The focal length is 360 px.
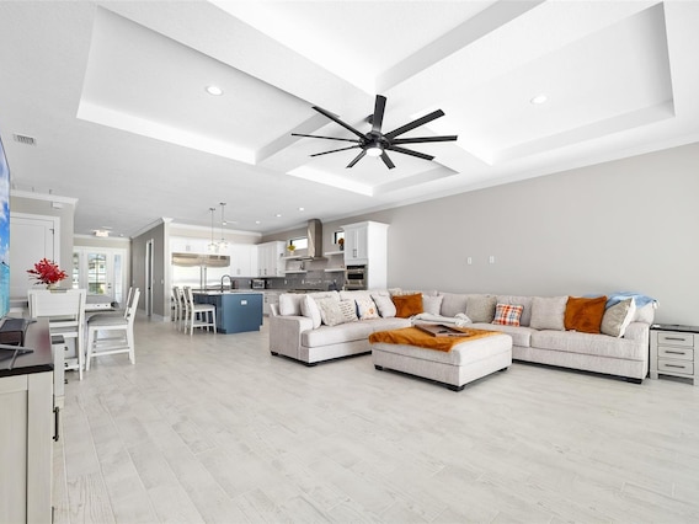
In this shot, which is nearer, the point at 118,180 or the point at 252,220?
the point at 118,180

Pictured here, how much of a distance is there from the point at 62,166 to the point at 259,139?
2.75 meters

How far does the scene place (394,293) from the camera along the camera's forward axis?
671cm

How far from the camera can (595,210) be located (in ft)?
15.2

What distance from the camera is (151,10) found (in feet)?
6.89

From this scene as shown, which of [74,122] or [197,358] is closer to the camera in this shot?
[74,122]

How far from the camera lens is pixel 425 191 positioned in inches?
254

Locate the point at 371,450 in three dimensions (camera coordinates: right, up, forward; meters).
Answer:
(0.14, -1.18, 2.23)

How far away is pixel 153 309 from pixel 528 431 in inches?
412

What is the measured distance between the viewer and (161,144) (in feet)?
13.4

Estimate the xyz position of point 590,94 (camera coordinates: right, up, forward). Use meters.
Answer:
(2.31, 1.61, 3.33)

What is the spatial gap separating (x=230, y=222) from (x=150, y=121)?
5959mm

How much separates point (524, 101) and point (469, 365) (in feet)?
8.72

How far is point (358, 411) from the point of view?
2.88m

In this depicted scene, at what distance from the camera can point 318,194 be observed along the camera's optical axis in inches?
260

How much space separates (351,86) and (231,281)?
979cm

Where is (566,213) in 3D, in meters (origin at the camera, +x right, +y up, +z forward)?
(3.05, 0.68, 4.90)

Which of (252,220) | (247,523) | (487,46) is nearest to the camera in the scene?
(247,523)

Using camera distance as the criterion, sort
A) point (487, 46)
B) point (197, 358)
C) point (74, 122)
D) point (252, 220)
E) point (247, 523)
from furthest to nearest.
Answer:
point (252, 220), point (197, 358), point (74, 122), point (487, 46), point (247, 523)

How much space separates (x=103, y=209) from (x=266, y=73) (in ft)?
22.4

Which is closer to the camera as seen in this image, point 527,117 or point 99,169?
point 527,117

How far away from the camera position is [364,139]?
130 inches

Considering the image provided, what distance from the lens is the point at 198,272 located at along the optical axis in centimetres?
1075
